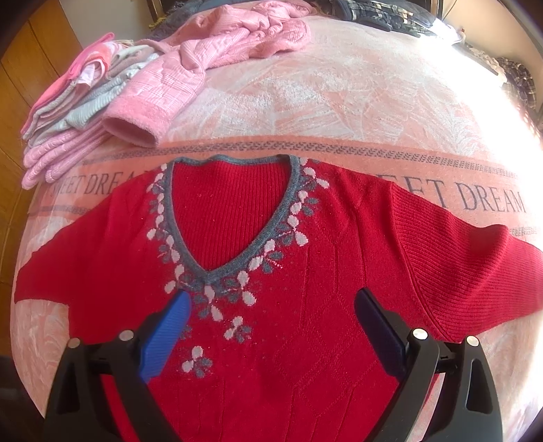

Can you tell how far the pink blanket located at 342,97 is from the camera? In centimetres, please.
28.8 centimetres.
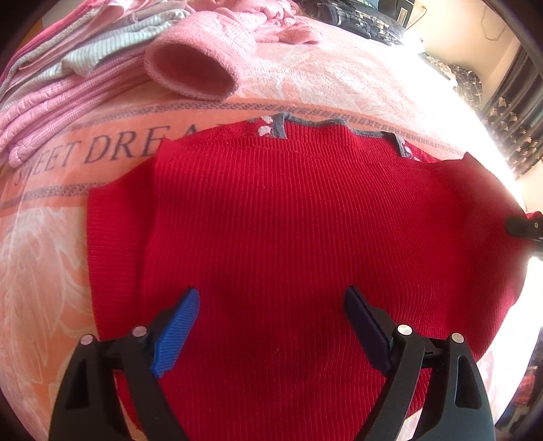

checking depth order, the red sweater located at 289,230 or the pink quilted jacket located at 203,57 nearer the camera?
The red sweater.
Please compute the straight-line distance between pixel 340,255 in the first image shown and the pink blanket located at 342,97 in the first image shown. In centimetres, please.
25.9 centimetres.
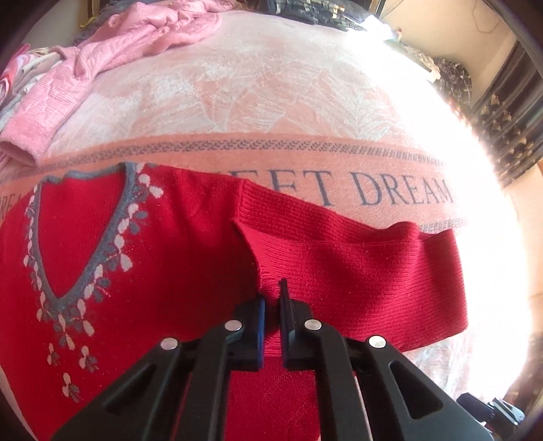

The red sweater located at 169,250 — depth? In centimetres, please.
14.2 centimetres.
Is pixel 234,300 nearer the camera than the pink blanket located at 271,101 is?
Yes.
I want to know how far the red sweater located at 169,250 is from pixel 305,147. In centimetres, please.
16.7 centimetres.
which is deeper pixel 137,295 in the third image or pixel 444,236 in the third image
Pixel 444,236 in the third image.
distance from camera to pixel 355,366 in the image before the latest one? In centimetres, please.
10.6 centimetres.
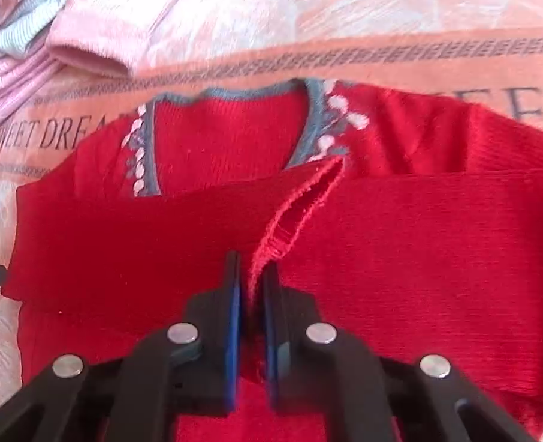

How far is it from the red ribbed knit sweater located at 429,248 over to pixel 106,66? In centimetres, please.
36.6 centimetres.
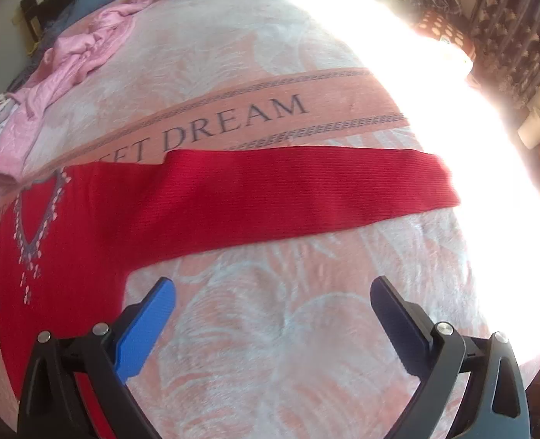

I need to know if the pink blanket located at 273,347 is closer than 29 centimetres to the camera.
Yes.
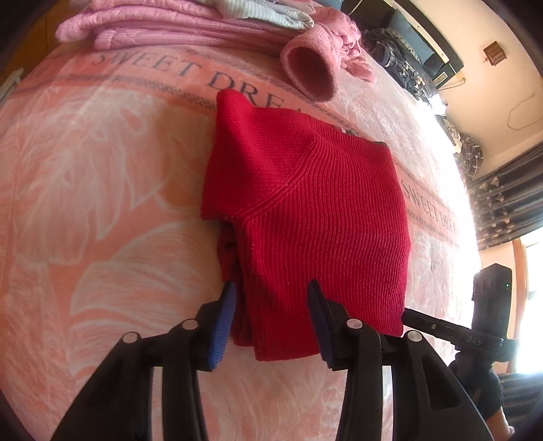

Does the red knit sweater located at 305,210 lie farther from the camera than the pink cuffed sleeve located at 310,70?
No.
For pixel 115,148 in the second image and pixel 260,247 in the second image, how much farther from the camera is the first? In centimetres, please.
3.1 centimetres.
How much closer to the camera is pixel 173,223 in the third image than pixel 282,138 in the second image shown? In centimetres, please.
2.9 centimetres.
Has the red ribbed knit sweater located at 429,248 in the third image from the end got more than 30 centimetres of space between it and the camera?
No.
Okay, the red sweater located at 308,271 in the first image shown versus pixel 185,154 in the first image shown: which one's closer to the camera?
The red sweater located at 308,271 in the first image shown.
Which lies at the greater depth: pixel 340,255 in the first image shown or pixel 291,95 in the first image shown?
Pixel 291,95 in the first image shown.
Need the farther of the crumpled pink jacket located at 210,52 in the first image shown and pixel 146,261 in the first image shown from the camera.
The crumpled pink jacket located at 210,52 in the first image shown.
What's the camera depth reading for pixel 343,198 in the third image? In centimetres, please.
19.2 centimetres.
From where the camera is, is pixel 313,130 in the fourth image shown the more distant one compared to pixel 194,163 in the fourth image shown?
No.
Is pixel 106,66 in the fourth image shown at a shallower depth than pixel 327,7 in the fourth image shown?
No.
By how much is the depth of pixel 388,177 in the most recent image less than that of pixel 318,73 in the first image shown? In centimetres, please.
10.5 centimetres.
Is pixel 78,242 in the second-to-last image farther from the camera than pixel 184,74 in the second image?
Yes.
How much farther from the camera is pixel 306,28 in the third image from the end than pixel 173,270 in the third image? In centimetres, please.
13.1 centimetres.
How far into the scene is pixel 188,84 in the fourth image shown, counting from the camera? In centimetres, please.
30.6 centimetres.
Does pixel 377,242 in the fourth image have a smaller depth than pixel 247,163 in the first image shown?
Yes.
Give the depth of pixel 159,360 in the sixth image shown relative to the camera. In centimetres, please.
6.2 centimetres.
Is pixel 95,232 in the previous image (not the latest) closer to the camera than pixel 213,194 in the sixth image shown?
No.
